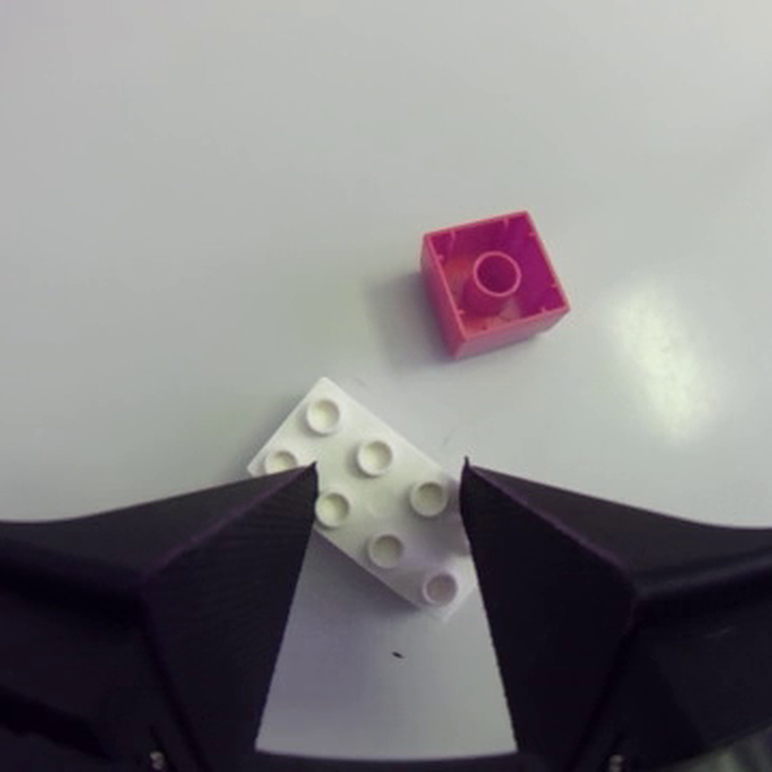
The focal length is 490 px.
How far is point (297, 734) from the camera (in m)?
0.111
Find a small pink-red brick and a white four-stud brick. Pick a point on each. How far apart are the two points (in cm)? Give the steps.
Small pink-red brick: at (492, 284), depth ≈ 13.0 cm
White four-stud brick: at (369, 492), depth ≈ 11.7 cm
Gap in the image plane ≈ 6.2 cm
Depth gap = 13.0 - 11.7 = 1.3 cm
Straight-line distance = √(gap in the image plane² + depth gap²) = √(6.2² + 1.3²) = 6.3 cm
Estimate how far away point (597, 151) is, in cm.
15.6
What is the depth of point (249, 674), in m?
0.070
